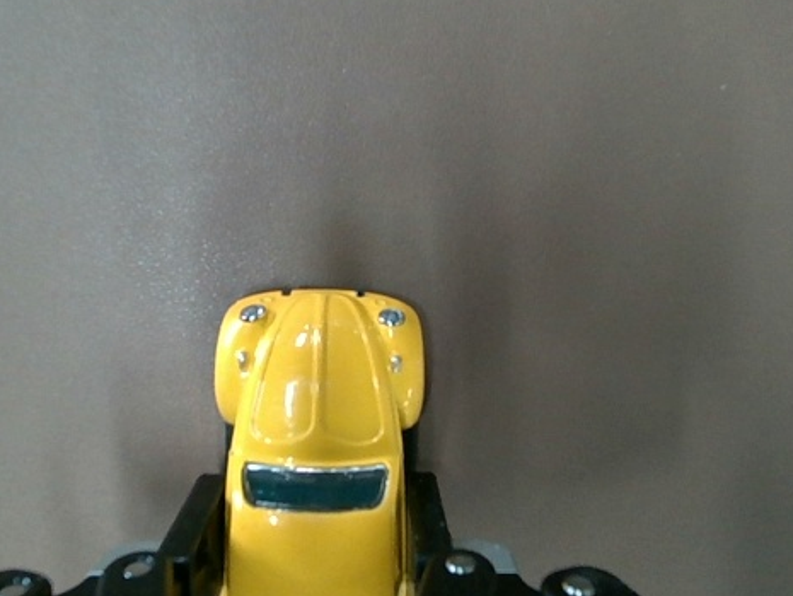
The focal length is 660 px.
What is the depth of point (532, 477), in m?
0.157
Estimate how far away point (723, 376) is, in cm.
15.7
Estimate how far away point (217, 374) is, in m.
0.137
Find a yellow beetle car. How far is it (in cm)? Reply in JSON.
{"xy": [319, 369], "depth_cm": 12.9}
